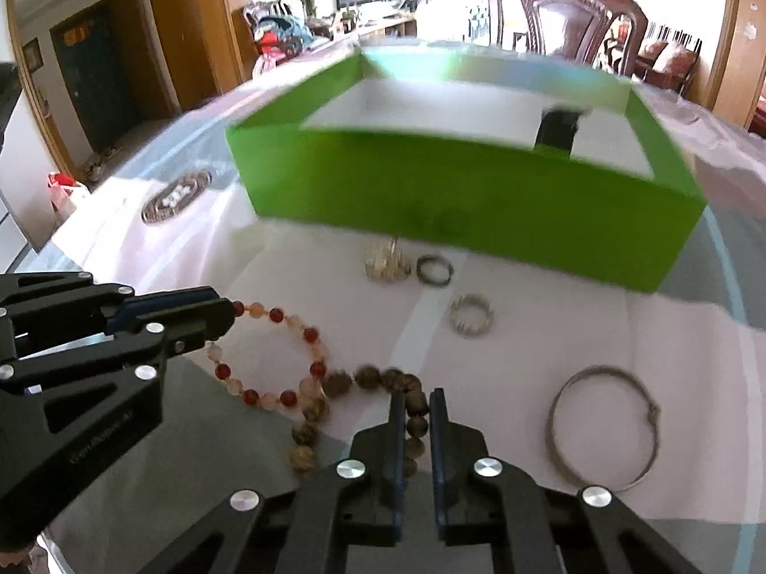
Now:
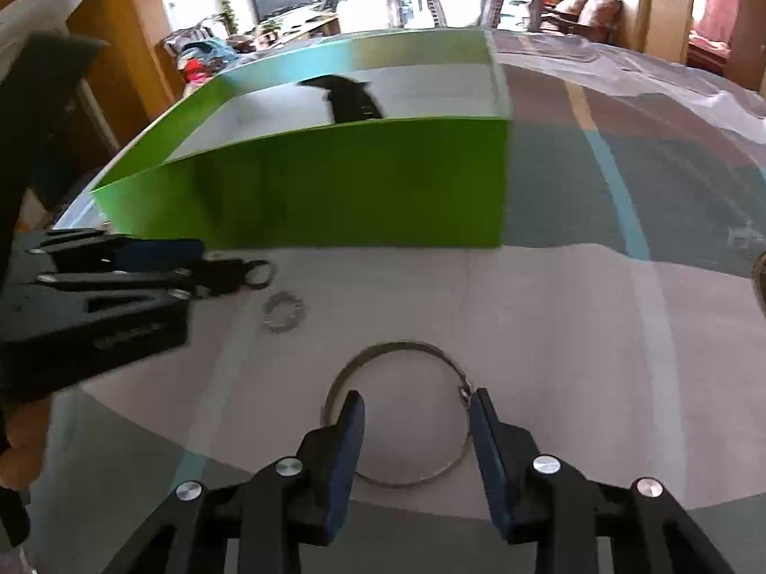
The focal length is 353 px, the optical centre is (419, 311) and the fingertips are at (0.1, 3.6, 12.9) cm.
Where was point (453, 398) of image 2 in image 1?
[641, 422]
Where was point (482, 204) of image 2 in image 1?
[659, 258]
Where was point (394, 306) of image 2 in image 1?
[583, 331]
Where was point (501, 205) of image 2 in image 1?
[672, 263]
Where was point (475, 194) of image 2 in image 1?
[658, 249]
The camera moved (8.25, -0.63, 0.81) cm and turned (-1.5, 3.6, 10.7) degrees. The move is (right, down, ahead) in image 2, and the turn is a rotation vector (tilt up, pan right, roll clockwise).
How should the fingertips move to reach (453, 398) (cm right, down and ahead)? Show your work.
In image 1: (641, 422)
Lens distortion: too large to triangulate
Depth ≈ 13.7 cm
Right of the camera = (x − centre x) × depth / focal length = (453 − 419) × 13.7 / 353 = 1.3 cm
Down from the camera = (y − centre y) × depth / focal length = (398 − 311) × 13.7 / 353 = 3.4 cm
Offset = (right, down, depth) − fingertips = (1.3, 3.4, 13.7) − (0.1, 3.6, 12.9) = (1.2, -0.2, 0.8) cm
Between the fingers? maybe
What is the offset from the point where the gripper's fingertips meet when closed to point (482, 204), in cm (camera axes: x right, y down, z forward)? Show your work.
In image 1: (659, 258)
Lens distortion: too large to triangulate
Depth ≈ 15.5 cm
Right of the camera ≈ 2.9 cm
Down from the camera ≈ -4.9 cm
Offset = (right, down, depth) − fingertips = (2.9, -4.9, 15.5) − (0.1, 3.6, 12.9) = (2.8, -8.5, 2.6) cm
Between the fingers? no
